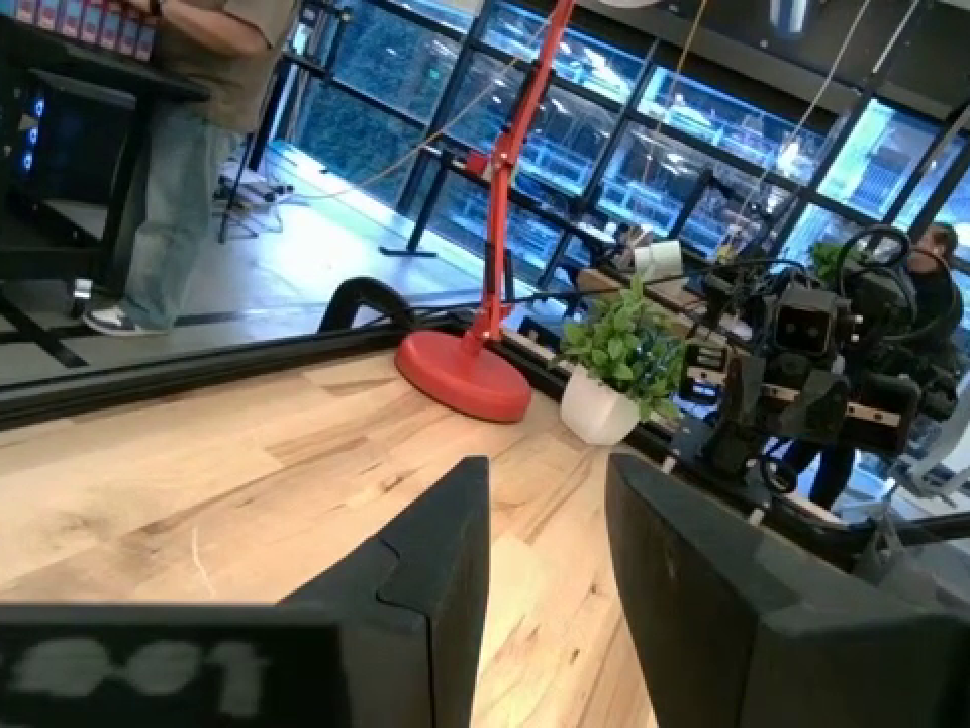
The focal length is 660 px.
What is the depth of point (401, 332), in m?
0.72
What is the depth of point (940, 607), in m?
0.55
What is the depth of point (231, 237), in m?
3.64
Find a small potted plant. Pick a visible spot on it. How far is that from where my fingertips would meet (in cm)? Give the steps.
Where the fingertips would meet: pixel (555, 485), depth ≈ 11.0 cm
Small potted plant: pixel (623, 350), depth ≈ 64.7 cm
Forward = object depth - fingertip depth = 64.7 - 11.0 = 53.7 cm
Right of the fingertips ≈ 11.6 cm
Down from the fingertips ≈ -3.9 cm
Distance = √(forward² + right² + down²) = √(53.7² + 11.6² + (-3.9)²) = 55.1 cm
